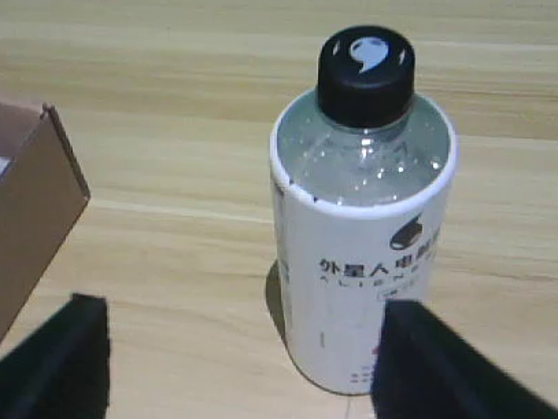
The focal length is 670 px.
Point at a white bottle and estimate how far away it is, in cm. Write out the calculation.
Location: (362, 147)
Endpoints: (274, 210), (443, 210)
Apparent size = 443 - 274 = 169 px
Actual size ≈ 5.8 cm
Depth = focal length × actual size / apparent size = 670 × 5.8 / 169 = 23.0 cm
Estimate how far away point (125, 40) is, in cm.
52.1
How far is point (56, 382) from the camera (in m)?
0.091
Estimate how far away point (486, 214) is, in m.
0.392
